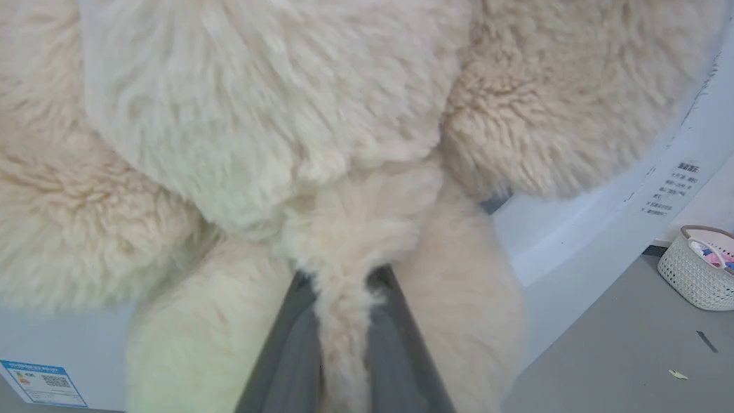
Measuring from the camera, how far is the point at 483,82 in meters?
0.099

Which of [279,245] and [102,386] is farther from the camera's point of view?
[102,386]

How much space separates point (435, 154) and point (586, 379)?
81.5cm

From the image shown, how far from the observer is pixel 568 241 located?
0.996 ft

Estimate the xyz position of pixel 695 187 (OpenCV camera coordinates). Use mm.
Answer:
(259, -15, 270)

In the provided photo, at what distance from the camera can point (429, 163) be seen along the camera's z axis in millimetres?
99

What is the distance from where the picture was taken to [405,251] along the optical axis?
9.1cm

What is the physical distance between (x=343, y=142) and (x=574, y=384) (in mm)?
811

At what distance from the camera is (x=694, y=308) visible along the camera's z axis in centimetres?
98.4

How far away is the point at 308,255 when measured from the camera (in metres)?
0.083

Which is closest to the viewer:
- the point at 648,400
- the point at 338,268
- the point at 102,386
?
the point at 338,268

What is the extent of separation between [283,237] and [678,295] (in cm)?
135.5

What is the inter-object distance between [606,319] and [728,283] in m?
0.448

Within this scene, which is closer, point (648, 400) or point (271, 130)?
point (271, 130)

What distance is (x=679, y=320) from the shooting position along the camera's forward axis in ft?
3.023

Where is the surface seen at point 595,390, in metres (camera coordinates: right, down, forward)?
(0.454, 0.368, 0.676)

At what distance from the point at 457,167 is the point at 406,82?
33 mm

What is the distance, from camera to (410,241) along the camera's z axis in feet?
0.302

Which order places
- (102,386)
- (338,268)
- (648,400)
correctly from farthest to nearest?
1. (648,400)
2. (102,386)
3. (338,268)

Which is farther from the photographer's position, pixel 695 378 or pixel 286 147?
pixel 695 378

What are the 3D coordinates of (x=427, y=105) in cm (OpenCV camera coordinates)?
(1.6, -2.7, 9.3)

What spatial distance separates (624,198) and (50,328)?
20.51 inches

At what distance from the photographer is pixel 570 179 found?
0.098 meters
